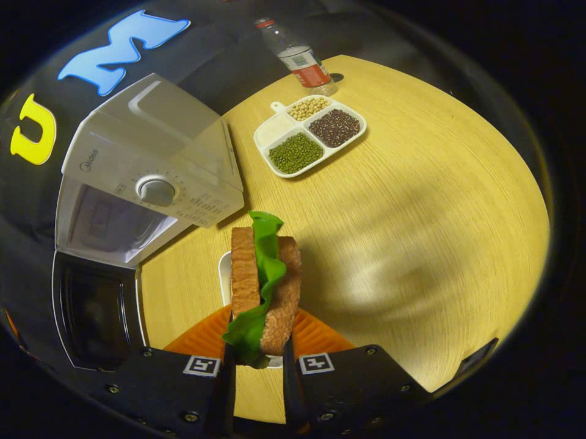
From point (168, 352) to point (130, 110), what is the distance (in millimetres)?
237

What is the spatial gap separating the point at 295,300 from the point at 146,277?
455mm

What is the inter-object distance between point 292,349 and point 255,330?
0.079ft

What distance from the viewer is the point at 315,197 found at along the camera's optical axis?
0.226 m

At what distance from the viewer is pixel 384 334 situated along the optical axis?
138mm

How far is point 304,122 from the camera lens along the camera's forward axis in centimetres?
25.7

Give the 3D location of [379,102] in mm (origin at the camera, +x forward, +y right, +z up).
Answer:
(223, 145, 200)

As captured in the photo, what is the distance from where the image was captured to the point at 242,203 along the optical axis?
252mm

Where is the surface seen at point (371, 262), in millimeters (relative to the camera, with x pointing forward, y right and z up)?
(173, 77, -45)

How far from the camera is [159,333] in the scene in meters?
0.278

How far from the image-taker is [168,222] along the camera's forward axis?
29.8 cm

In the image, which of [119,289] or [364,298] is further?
[119,289]

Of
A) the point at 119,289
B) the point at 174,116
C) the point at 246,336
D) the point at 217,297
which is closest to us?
the point at 246,336

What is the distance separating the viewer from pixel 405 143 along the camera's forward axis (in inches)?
7.50

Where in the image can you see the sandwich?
(264, 286)

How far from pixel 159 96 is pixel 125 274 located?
46.2 centimetres

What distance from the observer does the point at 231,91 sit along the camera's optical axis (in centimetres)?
38.8

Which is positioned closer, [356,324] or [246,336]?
[246,336]

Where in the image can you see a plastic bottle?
(299, 57)

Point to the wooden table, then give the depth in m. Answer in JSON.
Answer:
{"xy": [412, 231], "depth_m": 0.163}

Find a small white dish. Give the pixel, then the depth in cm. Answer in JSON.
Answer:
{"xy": [224, 277], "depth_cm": 19.4}
